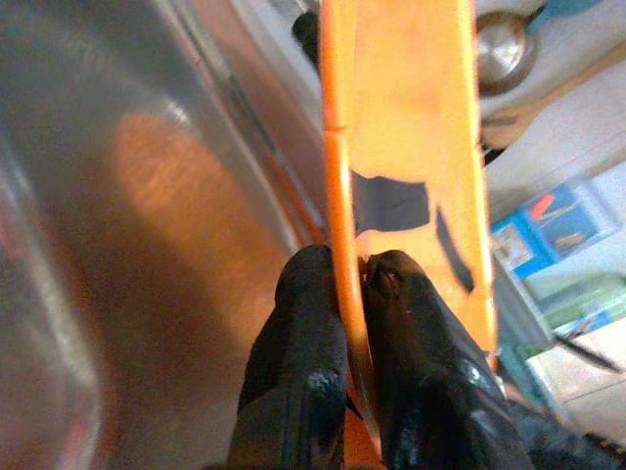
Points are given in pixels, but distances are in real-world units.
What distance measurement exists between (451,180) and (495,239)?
1.582ft

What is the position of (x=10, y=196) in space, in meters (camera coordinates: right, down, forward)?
(-0.178, -0.023, 0.229)

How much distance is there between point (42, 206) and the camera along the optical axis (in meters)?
0.231

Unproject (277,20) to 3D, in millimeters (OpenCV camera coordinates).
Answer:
(-35, -194, 356)

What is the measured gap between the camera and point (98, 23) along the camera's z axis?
0.688 ft

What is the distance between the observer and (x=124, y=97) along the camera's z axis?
21.2 centimetres

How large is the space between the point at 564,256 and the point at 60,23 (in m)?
0.684

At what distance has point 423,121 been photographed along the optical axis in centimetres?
15.8

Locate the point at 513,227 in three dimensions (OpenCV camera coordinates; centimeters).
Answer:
(30.0, -1.1, 60.3)

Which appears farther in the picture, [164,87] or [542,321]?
[542,321]

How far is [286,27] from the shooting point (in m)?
0.354

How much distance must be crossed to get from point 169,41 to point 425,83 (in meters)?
0.134

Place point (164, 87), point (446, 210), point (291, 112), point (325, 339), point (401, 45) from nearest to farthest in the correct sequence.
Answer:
point (325, 339)
point (401, 45)
point (446, 210)
point (164, 87)
point (291, 112)

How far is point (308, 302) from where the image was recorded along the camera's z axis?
7.1 cm

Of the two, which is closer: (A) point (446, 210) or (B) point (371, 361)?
(B) point (371, 361)

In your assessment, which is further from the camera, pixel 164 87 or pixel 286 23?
pixel 286 23

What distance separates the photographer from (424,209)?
15.5 centimetres

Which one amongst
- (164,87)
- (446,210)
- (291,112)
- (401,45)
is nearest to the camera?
(401,45)

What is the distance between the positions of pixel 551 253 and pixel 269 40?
53.1cm

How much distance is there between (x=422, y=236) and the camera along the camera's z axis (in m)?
0.152

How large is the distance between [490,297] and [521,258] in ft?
1.570

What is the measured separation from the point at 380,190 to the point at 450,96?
0.071 metres

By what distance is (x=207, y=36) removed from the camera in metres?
0.218
